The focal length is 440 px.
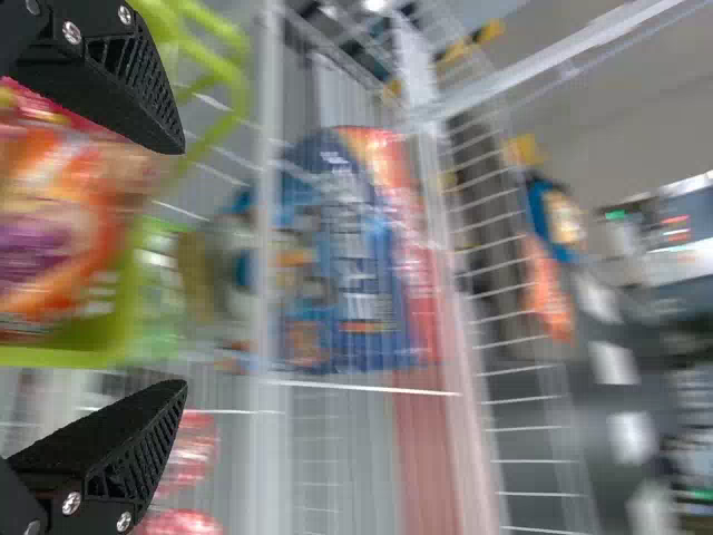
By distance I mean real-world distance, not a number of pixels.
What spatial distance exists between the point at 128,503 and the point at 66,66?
110mm

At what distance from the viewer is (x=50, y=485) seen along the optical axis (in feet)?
0.311

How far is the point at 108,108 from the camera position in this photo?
0.382 feet

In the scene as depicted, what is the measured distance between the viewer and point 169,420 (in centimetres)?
14.4

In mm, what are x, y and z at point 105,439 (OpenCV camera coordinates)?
(-69, 47, 116)

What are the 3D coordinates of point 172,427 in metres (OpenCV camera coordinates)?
(-0.063, 0.054, 0.145)

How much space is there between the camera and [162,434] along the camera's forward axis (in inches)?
5.41

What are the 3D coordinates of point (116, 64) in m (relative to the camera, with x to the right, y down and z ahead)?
(-0.059, -0.049, 0.105)

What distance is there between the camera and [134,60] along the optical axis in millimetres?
111

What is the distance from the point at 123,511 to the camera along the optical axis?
0.114 m

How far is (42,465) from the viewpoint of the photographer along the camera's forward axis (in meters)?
0.102

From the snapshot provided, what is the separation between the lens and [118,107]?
115 millimetres

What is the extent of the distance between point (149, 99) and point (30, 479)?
97 millimetres

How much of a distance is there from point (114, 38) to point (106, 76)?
0.43 inches

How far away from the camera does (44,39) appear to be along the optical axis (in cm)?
8.7

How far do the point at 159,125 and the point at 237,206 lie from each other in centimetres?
40.0

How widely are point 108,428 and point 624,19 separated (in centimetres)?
54.3
